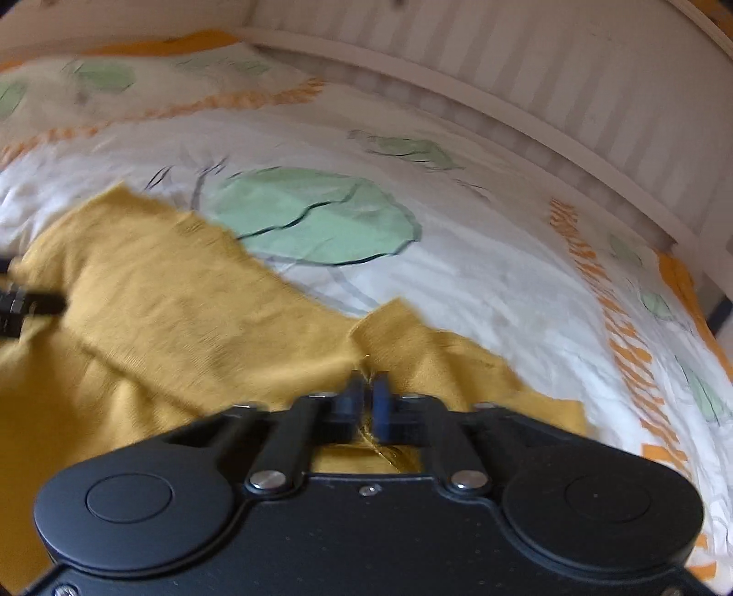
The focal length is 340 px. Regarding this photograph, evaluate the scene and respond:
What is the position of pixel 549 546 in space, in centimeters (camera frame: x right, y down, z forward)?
(2.7, 3.6, 3.6)

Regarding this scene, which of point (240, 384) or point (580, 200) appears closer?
point (240, 384)

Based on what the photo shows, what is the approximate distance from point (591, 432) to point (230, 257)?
31.5cm

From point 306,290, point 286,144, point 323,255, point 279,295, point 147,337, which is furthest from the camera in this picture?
point 286,144

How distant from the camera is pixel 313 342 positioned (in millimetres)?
191

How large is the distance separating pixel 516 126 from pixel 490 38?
31.5 centimetres

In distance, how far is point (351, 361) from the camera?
0.16 metres

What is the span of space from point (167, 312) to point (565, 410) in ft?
0.86

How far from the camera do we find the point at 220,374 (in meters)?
0.15

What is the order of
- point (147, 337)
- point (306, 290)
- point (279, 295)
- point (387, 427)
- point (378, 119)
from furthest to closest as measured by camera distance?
point (378, 119) → point (306, 290) → point (279, 295) → point (147, 337) → point (387, 427)

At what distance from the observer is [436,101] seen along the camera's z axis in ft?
3.12

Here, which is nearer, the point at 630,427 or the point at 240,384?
the point at 240,384

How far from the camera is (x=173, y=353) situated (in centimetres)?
15.0

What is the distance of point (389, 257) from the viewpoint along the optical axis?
315 millimetres

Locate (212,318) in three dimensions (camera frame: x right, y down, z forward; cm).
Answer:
(-9.0, 0.9, 17.8)

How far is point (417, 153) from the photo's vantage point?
73.9cm

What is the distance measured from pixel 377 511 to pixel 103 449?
13.1 centimetres

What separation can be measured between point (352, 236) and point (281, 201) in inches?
3.44

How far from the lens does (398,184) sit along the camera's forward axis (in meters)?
0.51

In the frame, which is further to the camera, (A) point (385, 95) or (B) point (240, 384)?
(A) point (385, 95)

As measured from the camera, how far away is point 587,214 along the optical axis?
88.3 centimetres

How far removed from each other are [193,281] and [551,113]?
109.9 centimetres

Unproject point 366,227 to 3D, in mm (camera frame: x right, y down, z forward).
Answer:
(-5, -76, 341)
